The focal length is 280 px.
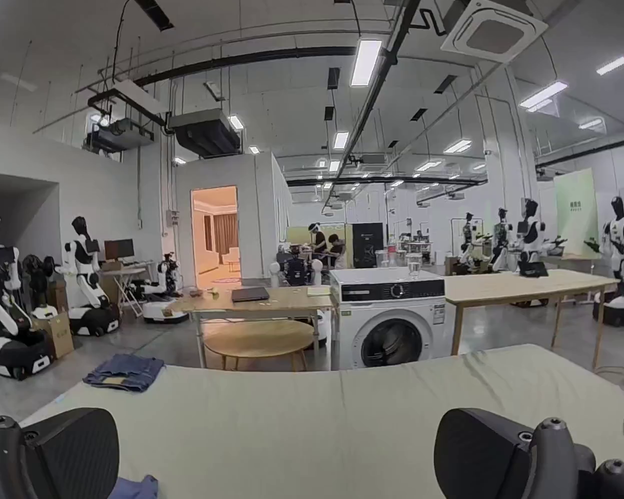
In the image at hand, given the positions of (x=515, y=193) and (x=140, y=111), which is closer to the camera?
(x=140, y=111)

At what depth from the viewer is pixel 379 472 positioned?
19.10 inches

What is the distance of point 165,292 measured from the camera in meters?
3.388

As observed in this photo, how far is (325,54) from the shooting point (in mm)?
3384

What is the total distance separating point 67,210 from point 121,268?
54.97 inches

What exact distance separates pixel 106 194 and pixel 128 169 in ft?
3.203

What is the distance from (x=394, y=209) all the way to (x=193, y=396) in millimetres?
7523

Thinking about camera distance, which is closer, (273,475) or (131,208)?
(273,475)

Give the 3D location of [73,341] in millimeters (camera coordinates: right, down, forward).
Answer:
(-2794, 1060, 2444)

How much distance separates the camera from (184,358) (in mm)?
2379

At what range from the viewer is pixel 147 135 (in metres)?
4.907

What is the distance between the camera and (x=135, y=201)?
534.0 cm

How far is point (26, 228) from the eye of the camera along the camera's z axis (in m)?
3.236

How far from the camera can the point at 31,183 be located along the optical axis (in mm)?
2892

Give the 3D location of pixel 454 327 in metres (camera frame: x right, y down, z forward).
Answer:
(0.815, 0.418, 1.462)

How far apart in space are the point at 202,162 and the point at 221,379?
6096 mm

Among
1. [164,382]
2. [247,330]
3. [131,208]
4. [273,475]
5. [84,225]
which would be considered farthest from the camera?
[131,208]

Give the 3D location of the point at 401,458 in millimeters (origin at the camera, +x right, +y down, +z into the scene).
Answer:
(224, 472, 524)

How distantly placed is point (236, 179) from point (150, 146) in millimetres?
2097

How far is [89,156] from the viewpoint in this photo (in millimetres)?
4053

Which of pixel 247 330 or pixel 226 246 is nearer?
pixel 247 330

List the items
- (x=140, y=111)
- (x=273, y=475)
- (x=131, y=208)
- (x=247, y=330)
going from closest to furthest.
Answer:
(x=273, y=475) → (x=247, y=330) → (x=140, y=111) → (x=131, y=208)

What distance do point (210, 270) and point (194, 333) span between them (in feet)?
11.276
